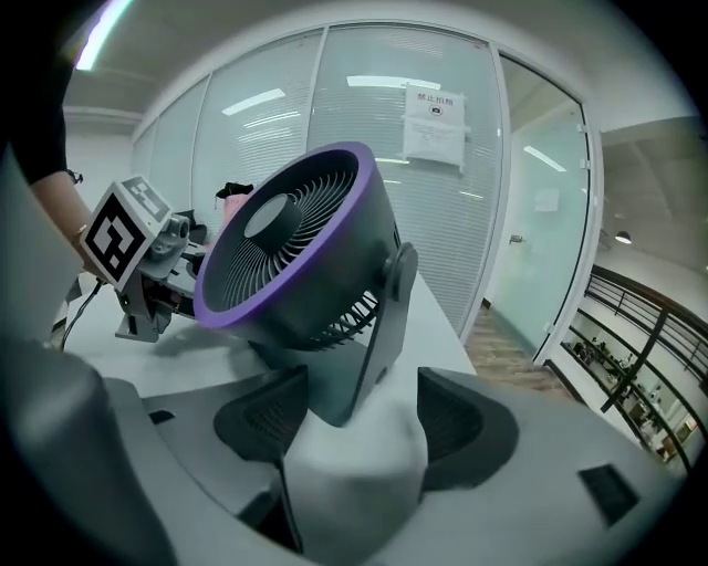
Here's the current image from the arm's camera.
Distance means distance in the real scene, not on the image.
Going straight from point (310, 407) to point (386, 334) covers 85 millimeters.
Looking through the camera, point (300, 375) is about 82 millimeters away.
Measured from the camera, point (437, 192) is 749 millimeters away.
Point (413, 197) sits 779 millimeters from the camera.
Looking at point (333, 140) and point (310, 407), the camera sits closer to point (310, 407).
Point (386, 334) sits 91 millimeters from the camera.
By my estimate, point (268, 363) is 144 millimeters from the camera.
